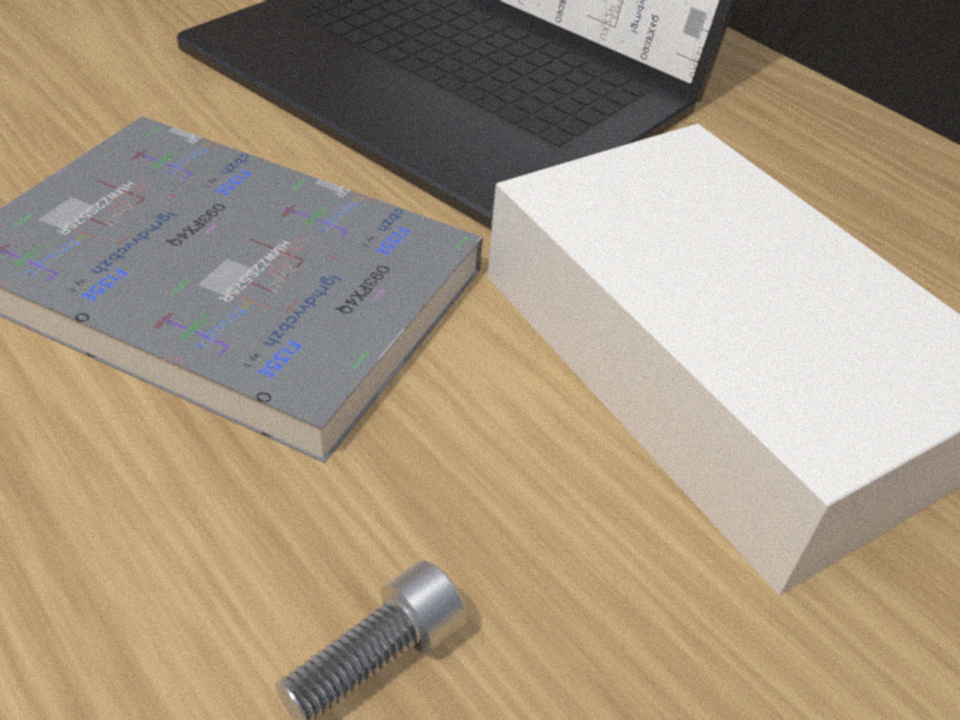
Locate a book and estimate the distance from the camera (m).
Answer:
(230, 280), 0.479 m

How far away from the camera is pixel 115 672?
354mm

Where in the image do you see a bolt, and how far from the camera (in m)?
(396, 626), 0.348 m

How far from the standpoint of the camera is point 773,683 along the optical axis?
0.368 m

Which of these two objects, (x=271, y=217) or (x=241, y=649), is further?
(x=271, y=217)

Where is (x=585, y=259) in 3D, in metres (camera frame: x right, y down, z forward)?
(0.050, -0.048, 0.446)

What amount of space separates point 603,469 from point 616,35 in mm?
389

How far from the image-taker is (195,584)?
382 millimetres

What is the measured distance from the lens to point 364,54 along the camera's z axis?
685 millimetres

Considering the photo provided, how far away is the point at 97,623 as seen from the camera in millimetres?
367

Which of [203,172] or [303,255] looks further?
[203,172]

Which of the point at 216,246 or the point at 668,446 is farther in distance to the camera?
the point at 216,246

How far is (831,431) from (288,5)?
1.816ft

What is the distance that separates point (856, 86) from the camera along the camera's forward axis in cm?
207.9

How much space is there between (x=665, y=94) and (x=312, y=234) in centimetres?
30.3

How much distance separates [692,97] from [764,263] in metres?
0.261

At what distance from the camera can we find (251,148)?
610 millimetres

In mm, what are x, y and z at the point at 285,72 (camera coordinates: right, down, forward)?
(-137, -202, 659)

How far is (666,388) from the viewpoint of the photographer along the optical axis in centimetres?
41.6
